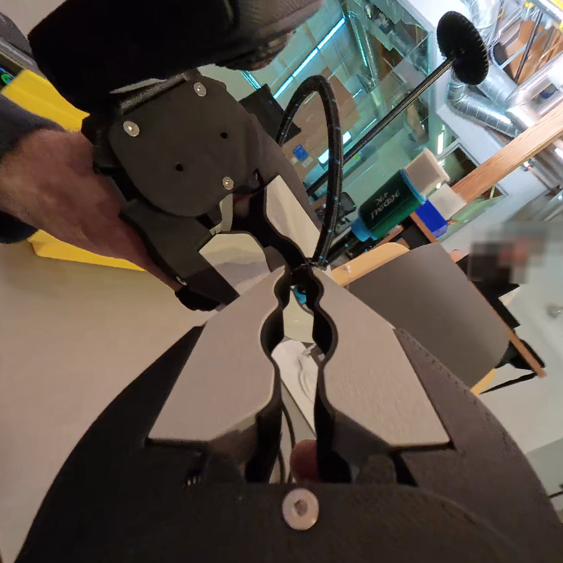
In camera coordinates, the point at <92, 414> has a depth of 286 millimeters.
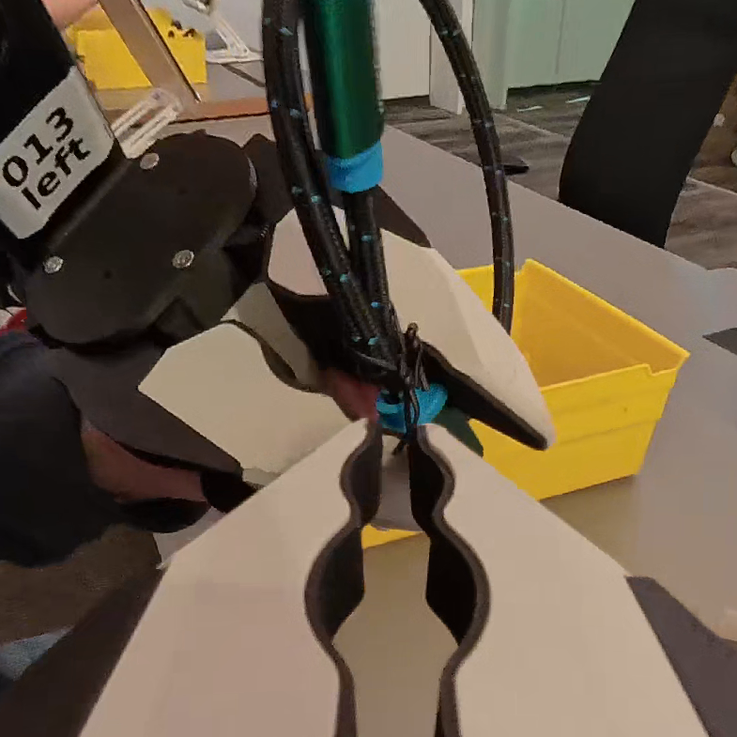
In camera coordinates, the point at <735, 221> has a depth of 3407 millimeters.
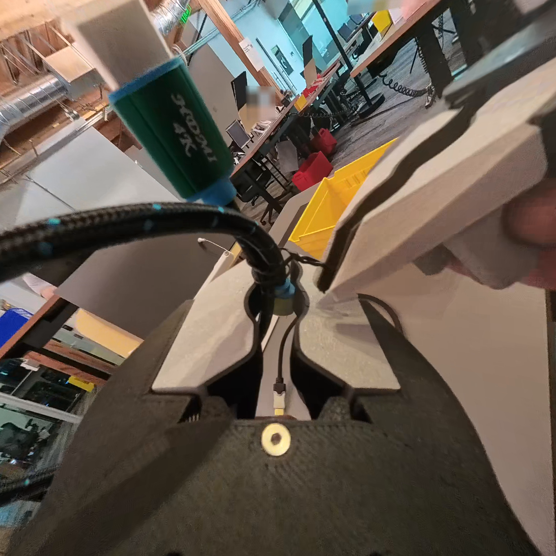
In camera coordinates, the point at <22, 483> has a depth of 77 millimeters.
